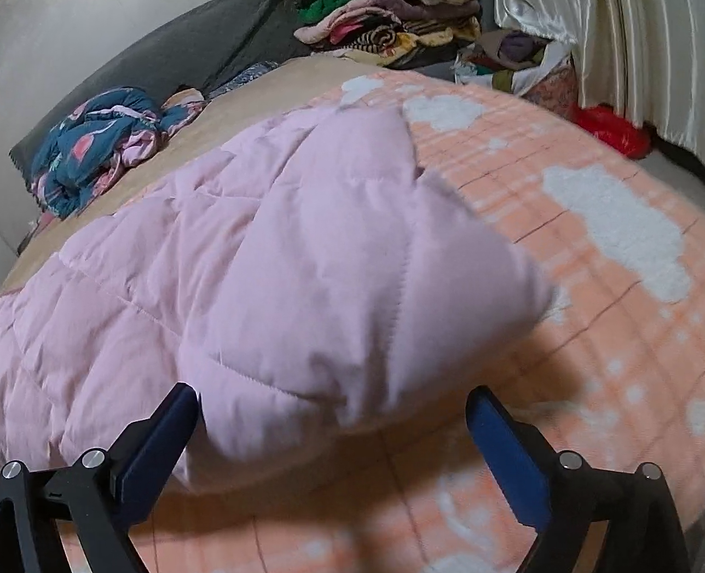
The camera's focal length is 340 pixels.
- Which is further off, the surface at (176, 281) or the surface at (83, 223)?
- It's the surface at (83, 223).
- What is the distance between the camera and the surface at (110, 478)?
- 5.6cm or so.
- Can you tell how far the surface at (387, 151) is from the camera?
- Roughly 12.6cm from the viewpoint.
- For the log: distance between the surface at (472, 186) and the surface at (176, 281)?
- approx 23.3cm
- What's the spatial distance between the surface at (221, 71) and the surface at (387, 151)?
- roughly 199.9cm
